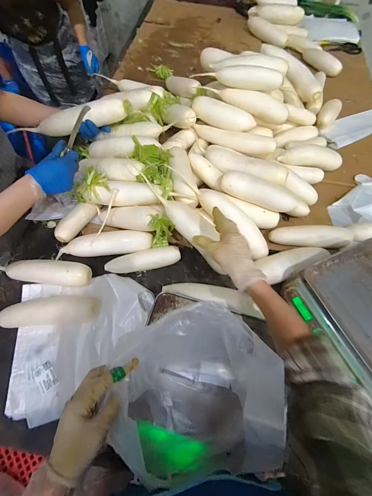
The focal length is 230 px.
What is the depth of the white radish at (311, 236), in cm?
68.5
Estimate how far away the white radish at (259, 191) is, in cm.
68.5
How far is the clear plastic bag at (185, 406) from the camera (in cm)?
38.0
